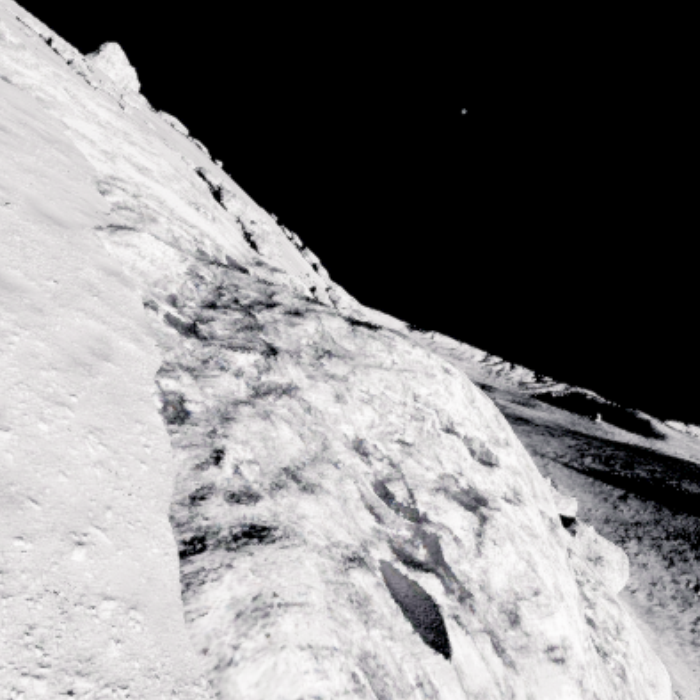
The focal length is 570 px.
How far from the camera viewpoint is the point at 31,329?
5091mm

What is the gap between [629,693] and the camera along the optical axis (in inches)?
447

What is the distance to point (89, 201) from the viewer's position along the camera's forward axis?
9.19 m

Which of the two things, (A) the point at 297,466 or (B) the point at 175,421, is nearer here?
(B) the point at 175,421

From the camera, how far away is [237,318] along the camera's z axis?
838cm

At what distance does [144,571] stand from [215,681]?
85 cm

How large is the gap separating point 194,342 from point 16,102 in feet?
26.2

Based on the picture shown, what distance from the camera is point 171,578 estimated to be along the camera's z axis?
4.16 m

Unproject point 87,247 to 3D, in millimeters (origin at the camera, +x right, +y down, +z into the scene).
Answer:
(-3634, -1421, 7519)

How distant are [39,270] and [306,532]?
4048mm

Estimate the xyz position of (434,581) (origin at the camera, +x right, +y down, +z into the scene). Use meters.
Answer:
(0.87, 2.46, 6.39)

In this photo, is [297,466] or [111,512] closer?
[111,512]

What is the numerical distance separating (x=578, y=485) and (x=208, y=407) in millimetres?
65456

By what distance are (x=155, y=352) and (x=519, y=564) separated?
17.2 feet

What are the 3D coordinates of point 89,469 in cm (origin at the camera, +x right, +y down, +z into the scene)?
(-202, 92, 434)

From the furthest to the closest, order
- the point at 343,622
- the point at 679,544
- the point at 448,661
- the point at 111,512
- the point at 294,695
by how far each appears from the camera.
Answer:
the point at 679,544 > the point at 448,661 > the point at 343,622 > the point at 111,512 > the point at 294,695

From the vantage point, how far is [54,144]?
1046cm

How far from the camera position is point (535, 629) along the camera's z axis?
7.01 metres

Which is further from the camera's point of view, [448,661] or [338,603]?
[448,661]

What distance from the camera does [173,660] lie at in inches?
144

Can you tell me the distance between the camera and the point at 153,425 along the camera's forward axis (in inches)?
214

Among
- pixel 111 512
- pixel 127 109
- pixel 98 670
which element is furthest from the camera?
pixel 127 109

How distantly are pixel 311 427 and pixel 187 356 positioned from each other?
5.76 feet
